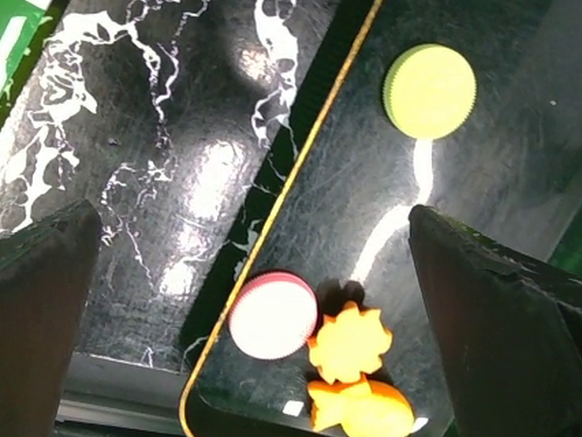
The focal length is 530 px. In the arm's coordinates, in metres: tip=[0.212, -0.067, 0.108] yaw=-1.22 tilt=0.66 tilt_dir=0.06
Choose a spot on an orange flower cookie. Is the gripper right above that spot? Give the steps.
Orange flower cookie: pixel (349, 344)
Where the gripper would land: (212, 135)
Error right in the image ≈ 0.066 m
Error up in the image ≈ -0.106 m
Image right, in the arm's axes = (cos(yaw), sin(yaw)) = (cos(-1.22), sin(-1.22)) = (0.344, -0.939)
Image up, in the arm's axes = (-sin(yaw), cos(yaw)) = (0.939, 0.344)
Move = error right × image right + error up × image up = 0.066 × (0.344, -0.939) + (-0.106) × (0.939, 0.344) = (-0.077, -0.098) m
Goal = tip + move = (0.212, -0.067) + (-0.077, -0.098) = (0.135, -0.165) m
Length of the move = √((-0.077)² + (-0.098)²) = 0.125 m
Lined up (within 0.02 m)? 0.125 ≥ 0.02, so no
